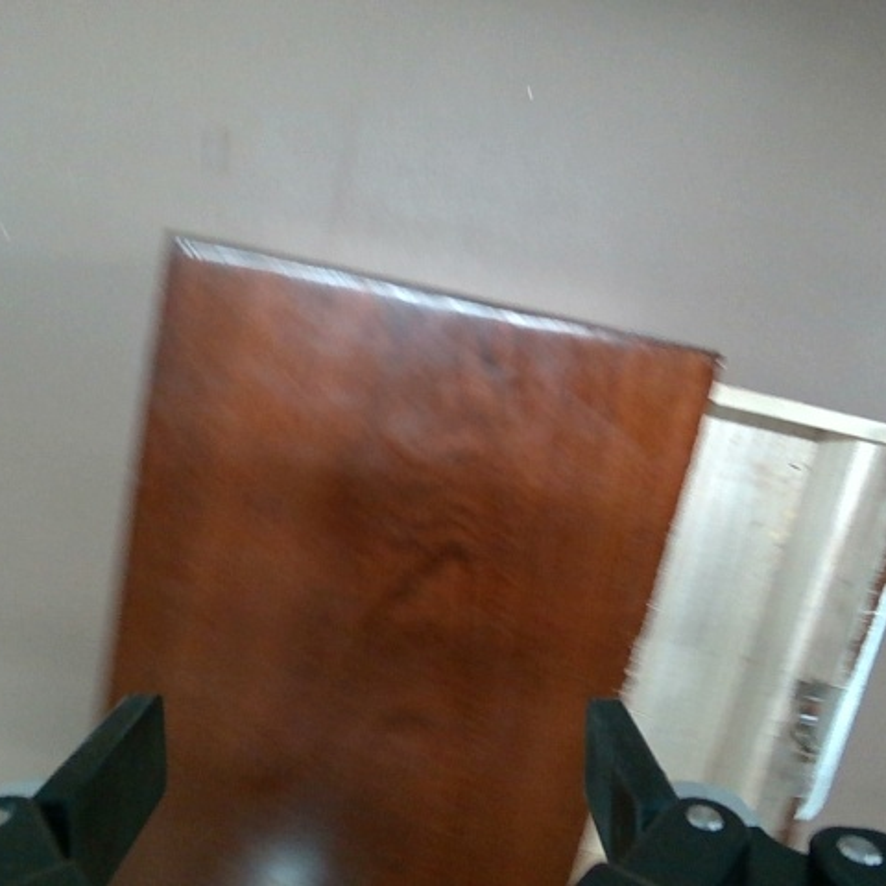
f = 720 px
To be in line with the open drawer seen at (768, 591), the fingertips should slide 8.7 in to the right.
For the fingers to line up with the handle seen at (846, 711), the hand should shift 9.5 in to the right.
The axial distance from the jaws to the open drawer seen at (768, 591) is 10.4 in.
Only counting the approach direction, the handle seen at (846, 711) is forward of the fingertip plane by 8.4 in.
